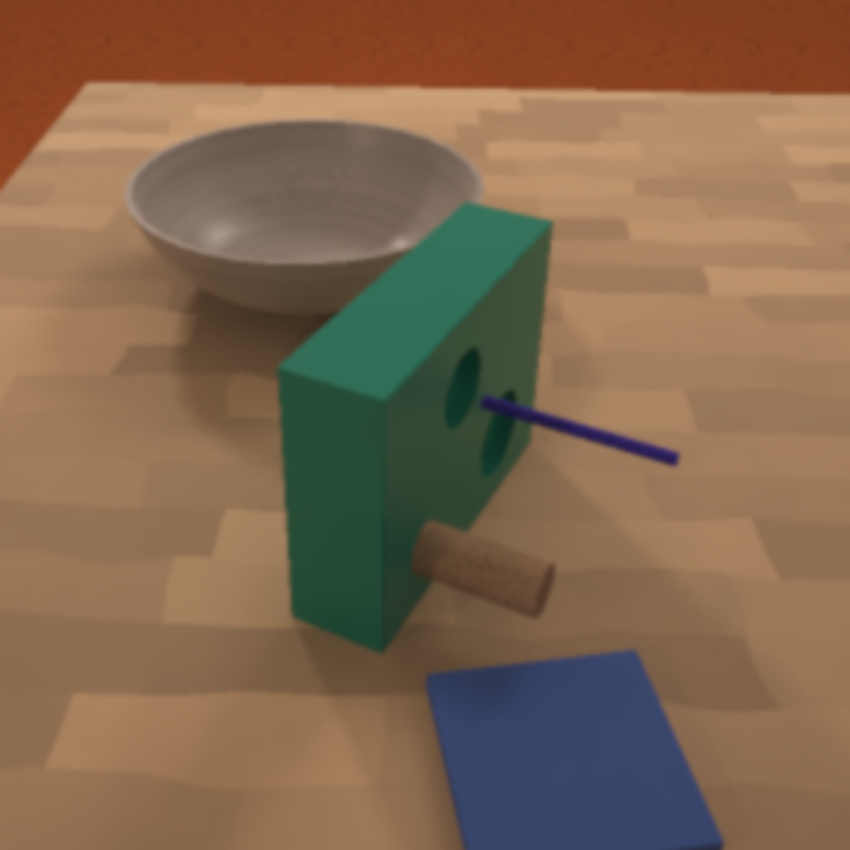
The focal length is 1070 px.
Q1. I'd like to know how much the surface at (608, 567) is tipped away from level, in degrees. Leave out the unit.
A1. 0

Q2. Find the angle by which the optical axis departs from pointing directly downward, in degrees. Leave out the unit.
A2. 54

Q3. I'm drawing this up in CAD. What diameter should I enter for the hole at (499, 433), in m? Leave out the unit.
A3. 0.03

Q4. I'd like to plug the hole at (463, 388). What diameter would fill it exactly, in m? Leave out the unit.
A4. 0.03

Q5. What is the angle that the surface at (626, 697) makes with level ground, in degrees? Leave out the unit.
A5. 0

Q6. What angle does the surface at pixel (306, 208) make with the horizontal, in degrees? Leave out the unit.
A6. 36

